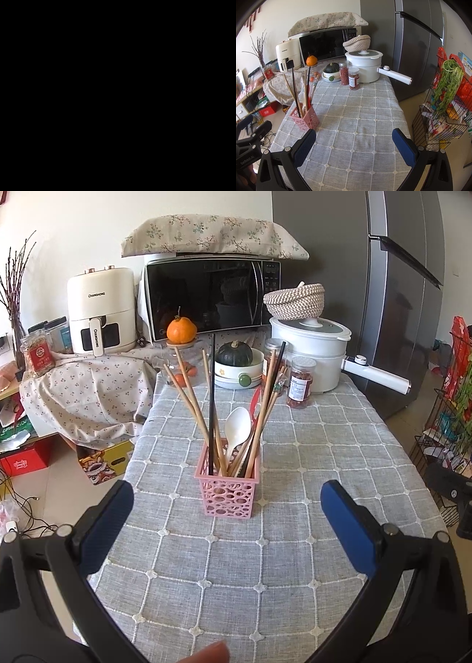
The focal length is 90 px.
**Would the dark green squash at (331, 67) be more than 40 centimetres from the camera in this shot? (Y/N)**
Y.

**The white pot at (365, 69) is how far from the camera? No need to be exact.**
48 centimetres.

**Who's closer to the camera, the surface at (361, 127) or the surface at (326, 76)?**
The surface at (361, 127).

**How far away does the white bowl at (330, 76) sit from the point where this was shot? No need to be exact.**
51 centimetres.

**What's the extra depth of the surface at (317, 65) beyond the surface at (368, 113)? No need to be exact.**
19 centimetres.

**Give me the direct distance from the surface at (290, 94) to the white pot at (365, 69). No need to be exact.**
69 centimetres.

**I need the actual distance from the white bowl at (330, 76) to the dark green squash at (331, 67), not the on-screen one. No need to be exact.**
8 centimetres.

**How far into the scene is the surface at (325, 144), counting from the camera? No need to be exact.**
29 centimetres.

